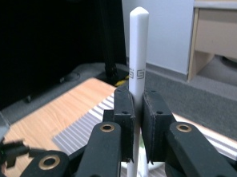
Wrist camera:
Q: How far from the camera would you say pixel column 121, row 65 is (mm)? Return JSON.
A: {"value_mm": 2015}
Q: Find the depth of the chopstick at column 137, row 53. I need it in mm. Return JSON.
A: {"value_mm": 84}
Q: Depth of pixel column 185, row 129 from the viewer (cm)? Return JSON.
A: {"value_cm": 7.0}
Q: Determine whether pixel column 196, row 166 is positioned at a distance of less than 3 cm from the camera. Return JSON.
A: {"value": false}
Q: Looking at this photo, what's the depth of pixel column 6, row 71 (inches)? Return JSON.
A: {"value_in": 52.7}
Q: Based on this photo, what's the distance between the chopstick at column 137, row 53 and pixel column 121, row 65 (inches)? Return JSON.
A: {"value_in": 76.7}
